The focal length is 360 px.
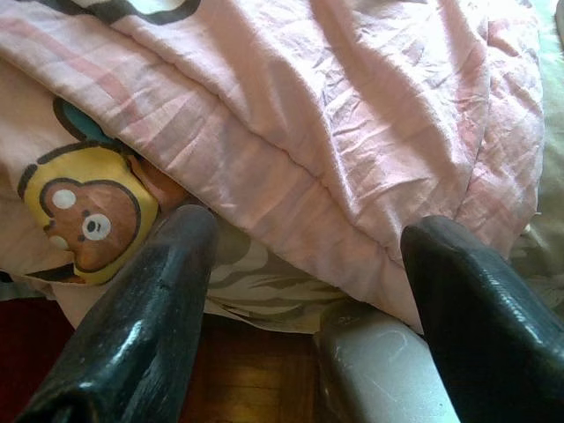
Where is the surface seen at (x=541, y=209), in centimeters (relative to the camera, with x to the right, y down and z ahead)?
(18.1, -0.2, 24.3)

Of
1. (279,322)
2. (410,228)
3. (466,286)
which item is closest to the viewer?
(466,286)

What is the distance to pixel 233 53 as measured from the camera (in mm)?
211

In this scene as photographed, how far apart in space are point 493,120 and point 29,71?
273 mm

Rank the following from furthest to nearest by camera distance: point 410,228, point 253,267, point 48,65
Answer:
point 253,267 > point 48,65 > point 410,228

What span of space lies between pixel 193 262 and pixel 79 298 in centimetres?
20.6

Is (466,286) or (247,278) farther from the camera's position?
(247,278)

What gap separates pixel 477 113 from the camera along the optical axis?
236mm

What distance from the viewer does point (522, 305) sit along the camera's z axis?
0.195ft

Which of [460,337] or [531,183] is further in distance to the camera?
[531,183]

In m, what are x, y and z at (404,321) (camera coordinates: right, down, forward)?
(0.093, 0.082, 0.266)

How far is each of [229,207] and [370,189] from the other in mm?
91

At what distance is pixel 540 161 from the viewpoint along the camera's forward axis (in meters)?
0.23

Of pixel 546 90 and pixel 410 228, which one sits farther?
pixel 546 90

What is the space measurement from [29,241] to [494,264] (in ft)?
0.77

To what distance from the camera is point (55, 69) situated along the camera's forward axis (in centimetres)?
17.7

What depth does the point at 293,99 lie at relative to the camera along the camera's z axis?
212 millimetres

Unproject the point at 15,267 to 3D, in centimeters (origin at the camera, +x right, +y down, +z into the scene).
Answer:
(-16.4, 3.4, 21.9)

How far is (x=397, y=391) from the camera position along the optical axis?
0.653ft

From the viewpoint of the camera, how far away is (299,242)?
0.24m

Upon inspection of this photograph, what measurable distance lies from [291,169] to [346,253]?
0.229 ft

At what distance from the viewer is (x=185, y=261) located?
70mm
